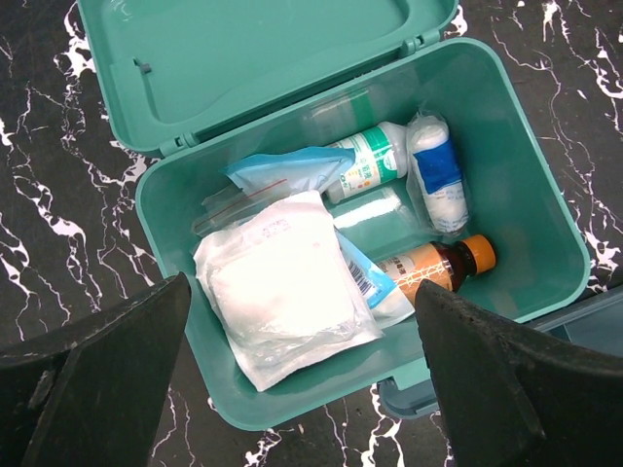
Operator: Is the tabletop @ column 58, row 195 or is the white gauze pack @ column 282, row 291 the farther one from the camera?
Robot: tabletop
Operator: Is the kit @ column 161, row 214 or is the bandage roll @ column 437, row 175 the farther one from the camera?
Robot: bandage roll
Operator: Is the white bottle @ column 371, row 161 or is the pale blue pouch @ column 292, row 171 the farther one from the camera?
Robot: white bottle
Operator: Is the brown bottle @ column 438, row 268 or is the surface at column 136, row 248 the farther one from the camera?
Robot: surface at column 136, row 248
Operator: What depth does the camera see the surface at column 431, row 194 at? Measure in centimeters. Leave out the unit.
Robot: 28.7
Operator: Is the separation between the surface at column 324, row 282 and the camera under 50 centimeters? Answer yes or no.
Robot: yes
